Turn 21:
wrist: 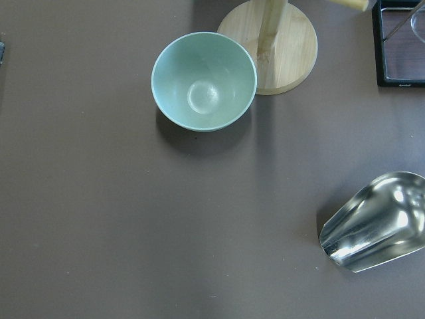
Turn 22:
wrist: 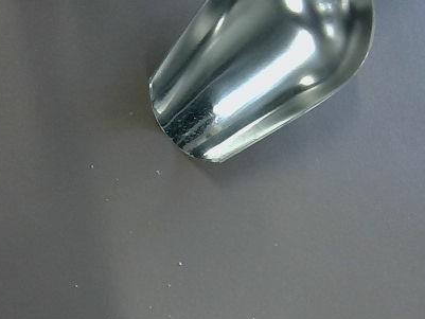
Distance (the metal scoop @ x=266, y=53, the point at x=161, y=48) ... 7.2 cm
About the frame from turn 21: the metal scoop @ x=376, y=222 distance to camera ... 38.2 cm
